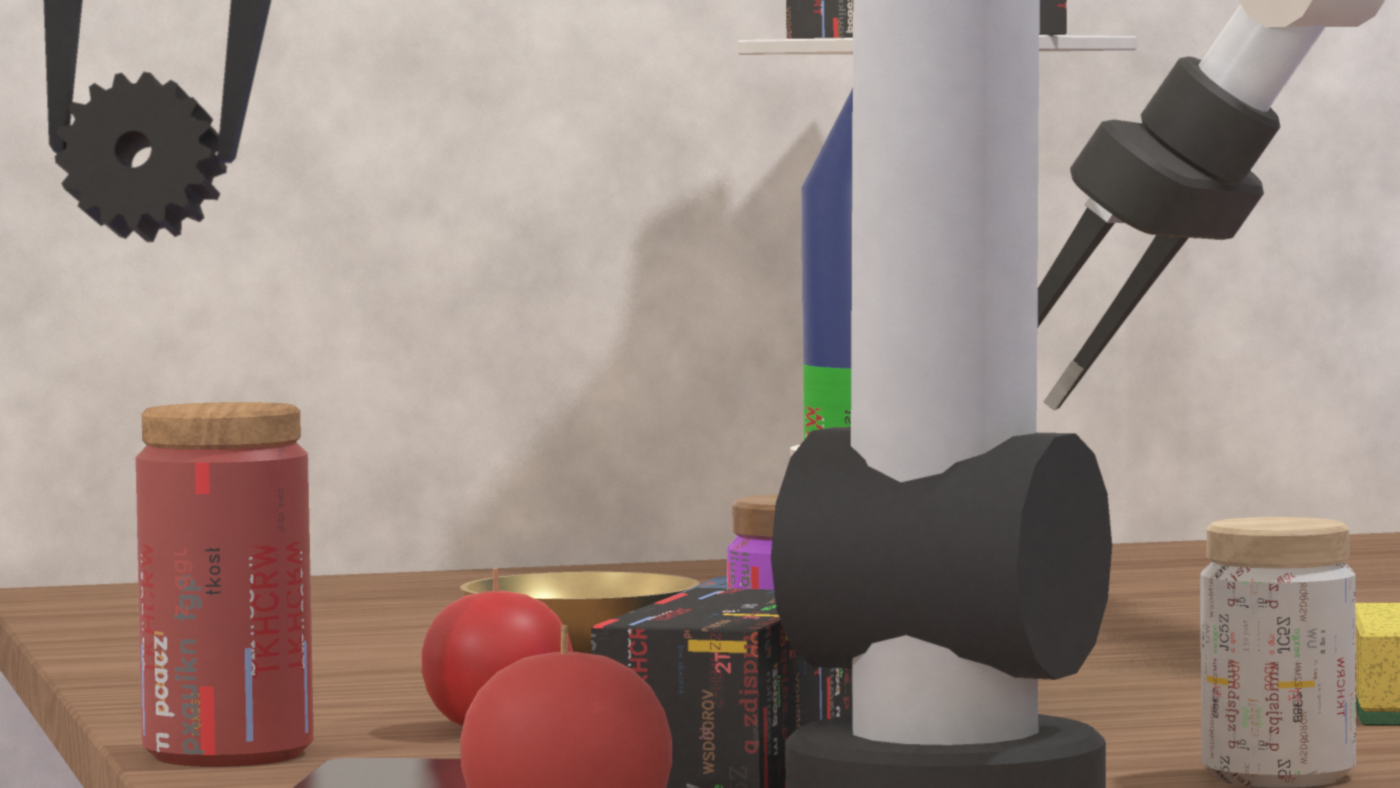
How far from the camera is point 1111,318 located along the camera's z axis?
7.700 ft

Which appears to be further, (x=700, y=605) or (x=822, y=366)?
(x=822, y=366)

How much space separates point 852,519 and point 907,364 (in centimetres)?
6.1

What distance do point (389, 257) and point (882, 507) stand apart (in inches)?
37.52

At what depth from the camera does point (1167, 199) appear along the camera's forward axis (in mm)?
2211

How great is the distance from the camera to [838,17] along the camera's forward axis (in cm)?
246.8

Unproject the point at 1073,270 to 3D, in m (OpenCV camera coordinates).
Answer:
(0.187, -0.062, 2.237)

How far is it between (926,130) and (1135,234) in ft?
3.41

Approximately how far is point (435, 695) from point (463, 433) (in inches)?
26.08

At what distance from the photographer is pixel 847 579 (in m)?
1.65

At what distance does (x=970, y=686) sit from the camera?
1.65m

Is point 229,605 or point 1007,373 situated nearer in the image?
point 1007,373

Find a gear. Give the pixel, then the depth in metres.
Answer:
(116,144), 1.193 metres

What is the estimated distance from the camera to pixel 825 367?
6.373 ft

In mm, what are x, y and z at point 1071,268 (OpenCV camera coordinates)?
(186, -63, 2235)

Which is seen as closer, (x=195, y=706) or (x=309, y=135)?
(x=195, y=706)

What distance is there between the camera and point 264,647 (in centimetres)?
184.3

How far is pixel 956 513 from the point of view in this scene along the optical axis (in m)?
1.63
